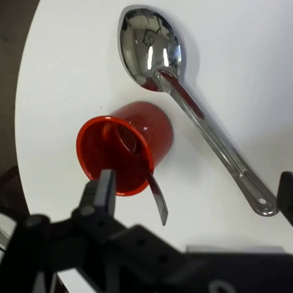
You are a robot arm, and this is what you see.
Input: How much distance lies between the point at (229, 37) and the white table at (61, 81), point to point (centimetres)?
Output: 22.2 centimetres.
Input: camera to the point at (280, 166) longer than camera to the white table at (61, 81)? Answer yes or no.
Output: No.
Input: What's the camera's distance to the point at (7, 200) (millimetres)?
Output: 1697 millimetres.
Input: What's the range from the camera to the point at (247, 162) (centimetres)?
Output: 33.4 centimetres.
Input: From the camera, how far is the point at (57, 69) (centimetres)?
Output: 39.4 centimetres.
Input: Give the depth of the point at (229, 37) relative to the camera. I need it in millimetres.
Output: 292 millimetres.
